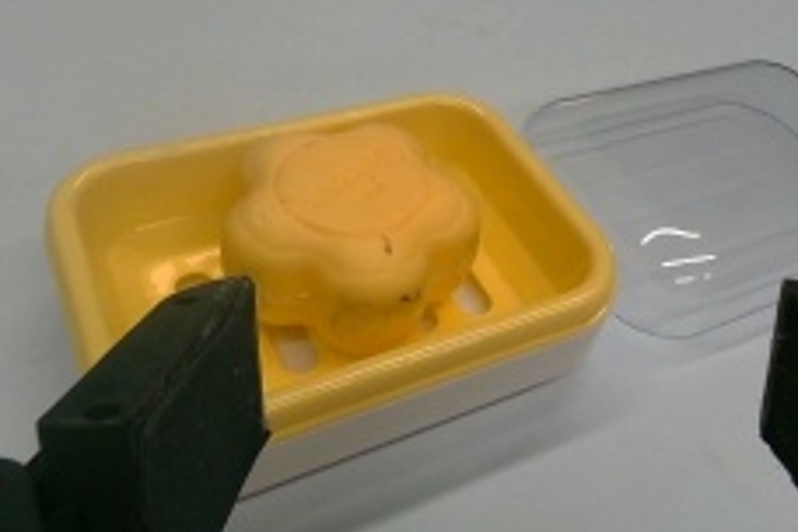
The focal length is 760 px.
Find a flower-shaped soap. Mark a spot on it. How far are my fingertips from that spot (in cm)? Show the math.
Where the fingertips would meet: pixel (506, 334), depth ≈ 11.4 cm
Flower-shaped soap: pixel (351, 225), depth ≈ 17.8 cm
Forward = object depth - fingertip depth = 17.8 - 11.4 = 6.4 cm
Right of the fingertips ≈ -3.1 cm
Down from the fingertips ≈ -2.1 cm
Total distance = √(forward² + right² + down²) = √(6.4² + (-3.1)² + (-2.1)²) = 7.4 cm
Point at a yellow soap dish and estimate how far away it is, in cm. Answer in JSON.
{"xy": [138, 204], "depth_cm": 20.2}
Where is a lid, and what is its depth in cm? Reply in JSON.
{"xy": [747, 190], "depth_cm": 28.1}
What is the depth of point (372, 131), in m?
0.203
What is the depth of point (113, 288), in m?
0.193
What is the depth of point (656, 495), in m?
0.194
